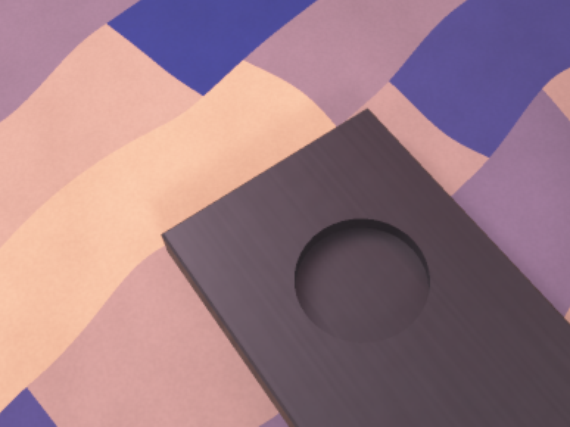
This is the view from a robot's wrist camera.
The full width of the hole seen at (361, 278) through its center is 0.025 m.
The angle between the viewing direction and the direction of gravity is 29°.
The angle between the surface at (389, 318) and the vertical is 90°.
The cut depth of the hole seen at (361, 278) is 0.004 m.
